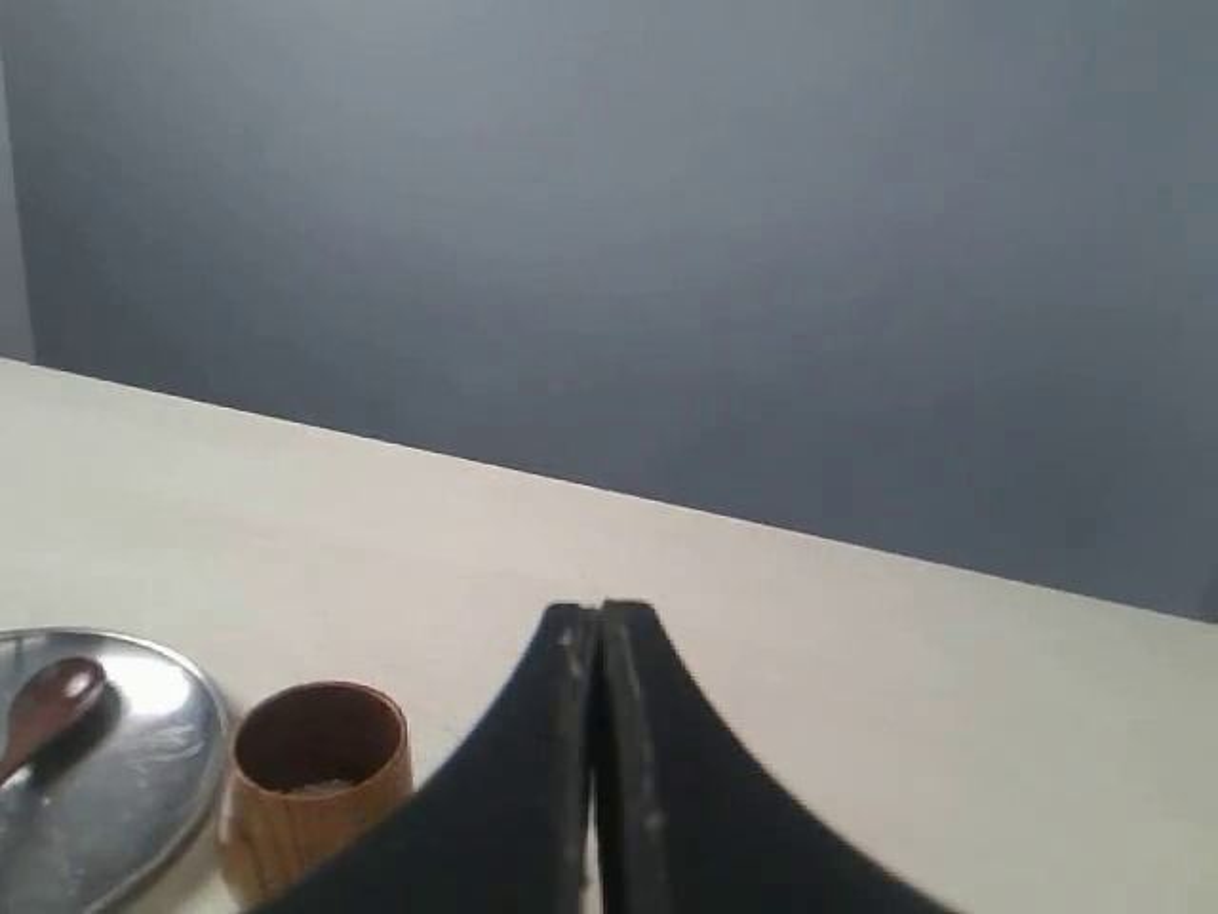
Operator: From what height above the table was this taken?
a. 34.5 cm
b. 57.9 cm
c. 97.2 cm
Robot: a.
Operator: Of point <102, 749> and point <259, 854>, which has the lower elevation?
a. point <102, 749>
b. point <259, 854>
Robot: a.
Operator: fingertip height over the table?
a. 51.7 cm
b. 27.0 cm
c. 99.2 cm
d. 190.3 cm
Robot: b.
